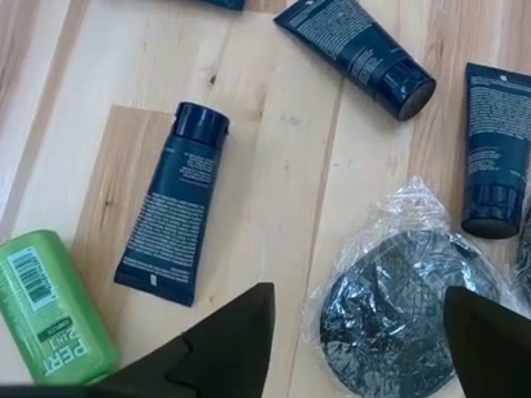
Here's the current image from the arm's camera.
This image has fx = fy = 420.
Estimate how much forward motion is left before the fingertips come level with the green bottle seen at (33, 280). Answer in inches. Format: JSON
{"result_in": 3.4}
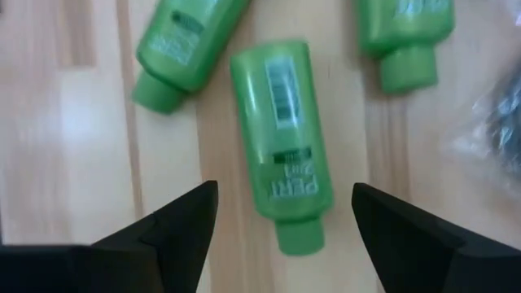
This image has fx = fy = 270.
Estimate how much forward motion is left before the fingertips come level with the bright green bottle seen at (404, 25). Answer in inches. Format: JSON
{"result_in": 0.8}
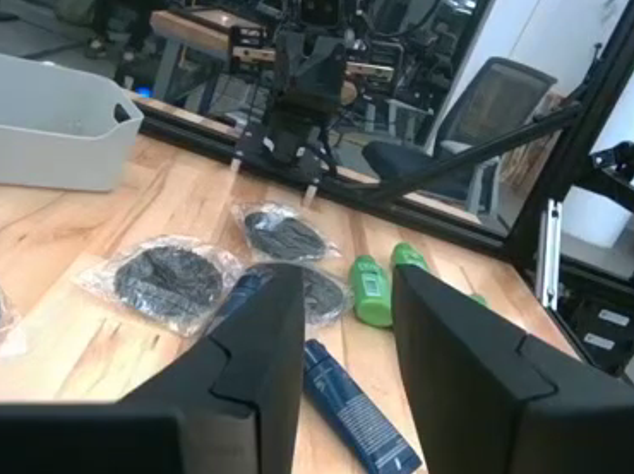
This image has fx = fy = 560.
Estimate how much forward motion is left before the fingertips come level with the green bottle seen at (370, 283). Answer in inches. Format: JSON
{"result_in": 13.9}
